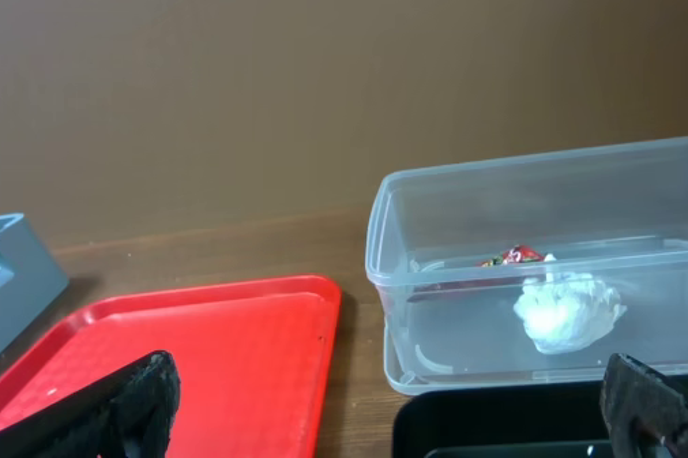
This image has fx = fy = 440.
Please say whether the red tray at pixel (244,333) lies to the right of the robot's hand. Nope
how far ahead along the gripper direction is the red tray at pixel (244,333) 25.7 centimetres
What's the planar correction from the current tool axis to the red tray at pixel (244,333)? Left 13.8 centimetres, down 20.5 centimetres
